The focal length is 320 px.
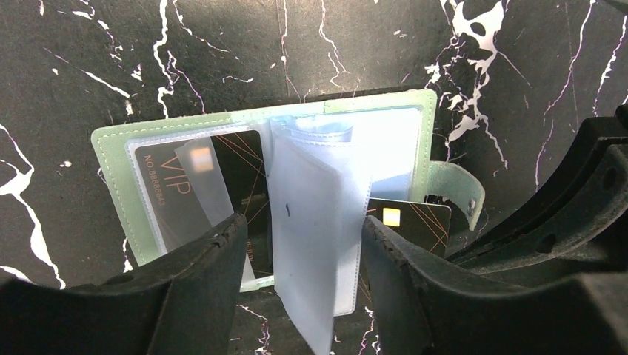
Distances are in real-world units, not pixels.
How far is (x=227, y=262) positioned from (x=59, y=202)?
94 millimetres

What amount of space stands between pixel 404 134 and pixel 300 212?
0.214 ft

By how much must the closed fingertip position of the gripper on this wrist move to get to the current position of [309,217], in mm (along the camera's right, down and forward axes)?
(3, -2, -7)

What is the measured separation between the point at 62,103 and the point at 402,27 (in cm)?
15.0

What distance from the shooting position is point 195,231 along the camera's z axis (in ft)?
0.548

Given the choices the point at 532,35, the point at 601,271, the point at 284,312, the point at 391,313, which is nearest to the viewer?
the point at 391,313

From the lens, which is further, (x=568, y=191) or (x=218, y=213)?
(x=218, y=213)

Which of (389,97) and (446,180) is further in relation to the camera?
(446,180)

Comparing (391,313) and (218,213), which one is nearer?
(391,313)

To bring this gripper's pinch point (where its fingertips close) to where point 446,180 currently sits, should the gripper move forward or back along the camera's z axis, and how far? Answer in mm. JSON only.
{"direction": "forward", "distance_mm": 35}

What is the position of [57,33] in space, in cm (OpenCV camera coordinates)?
(-9.5, -5.6, 11.9)

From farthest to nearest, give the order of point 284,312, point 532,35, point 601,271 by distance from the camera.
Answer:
point 284,312 → point 532,35 → point 601,271

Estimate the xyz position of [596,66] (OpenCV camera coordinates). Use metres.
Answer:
(0.164, -0.065, 0.180)

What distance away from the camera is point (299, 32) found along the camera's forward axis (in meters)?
0.138

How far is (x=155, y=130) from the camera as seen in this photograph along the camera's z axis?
0.139m

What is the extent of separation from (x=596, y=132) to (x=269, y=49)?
5.21 inches

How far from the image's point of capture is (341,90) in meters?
0.153

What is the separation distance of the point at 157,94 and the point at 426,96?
0.407 feet

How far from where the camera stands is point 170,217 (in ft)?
0.521

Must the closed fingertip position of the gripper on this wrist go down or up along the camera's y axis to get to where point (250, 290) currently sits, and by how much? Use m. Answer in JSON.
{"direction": "down", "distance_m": 0.049}

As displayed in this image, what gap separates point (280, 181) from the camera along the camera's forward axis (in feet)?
0.500

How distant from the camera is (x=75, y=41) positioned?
122mm

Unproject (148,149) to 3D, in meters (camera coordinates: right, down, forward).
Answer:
(-0.069, -0.013, 0.138)

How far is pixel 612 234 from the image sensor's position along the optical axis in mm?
112

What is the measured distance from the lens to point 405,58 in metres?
0.153

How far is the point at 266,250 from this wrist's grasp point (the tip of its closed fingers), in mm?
38

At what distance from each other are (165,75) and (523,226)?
0.557 feet
